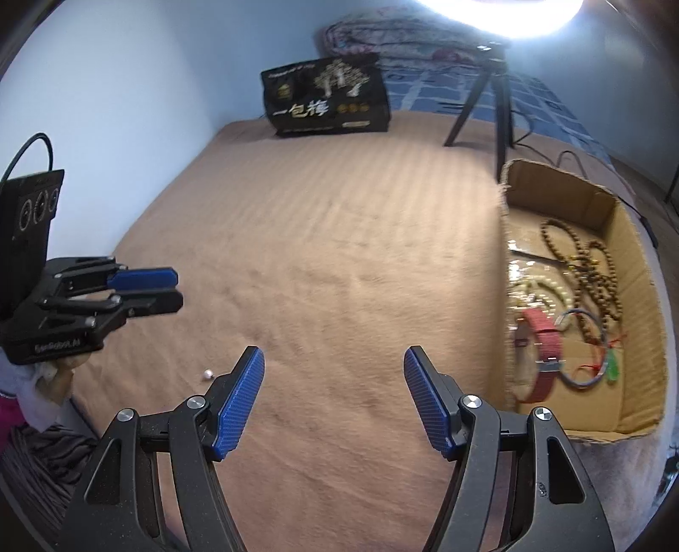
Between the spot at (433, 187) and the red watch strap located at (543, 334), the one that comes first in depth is the red watch strap located at (543, 334).
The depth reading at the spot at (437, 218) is 26.6 centimetres.
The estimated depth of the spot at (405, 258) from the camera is 24.6 centimetres.
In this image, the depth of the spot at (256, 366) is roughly 10.7 centimetres.
